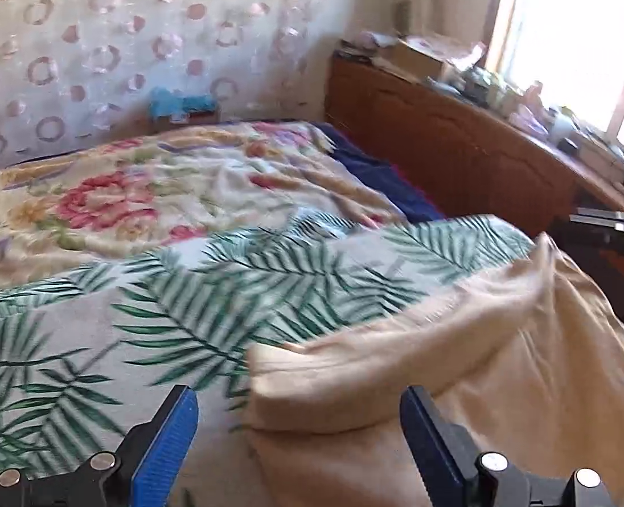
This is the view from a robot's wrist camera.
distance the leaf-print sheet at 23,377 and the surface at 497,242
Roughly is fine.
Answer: ~40 cm
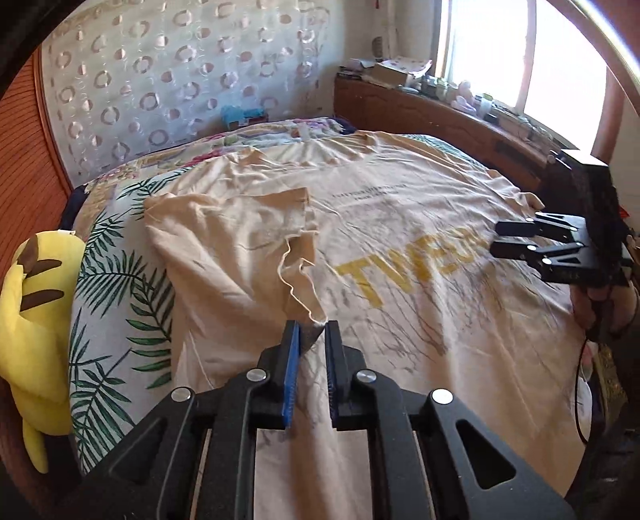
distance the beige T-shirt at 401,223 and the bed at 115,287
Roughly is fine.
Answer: ~29 cm
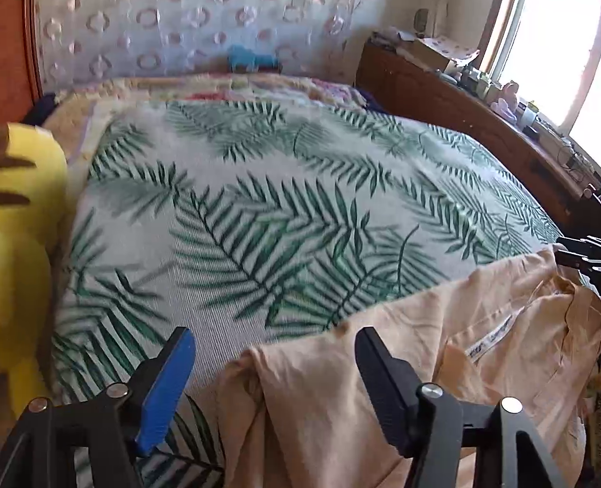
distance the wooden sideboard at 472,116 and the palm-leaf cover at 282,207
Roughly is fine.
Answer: ~164 cm
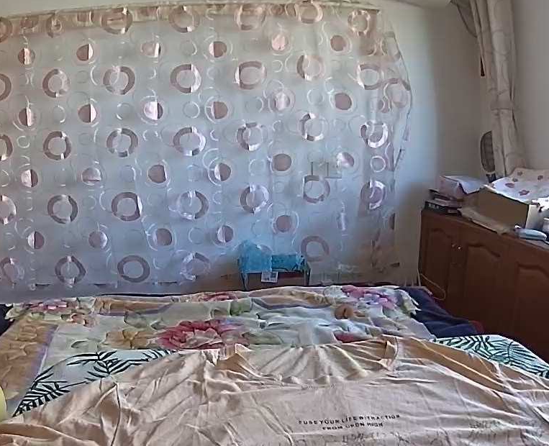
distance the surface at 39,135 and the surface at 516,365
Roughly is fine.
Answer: ~217 cm
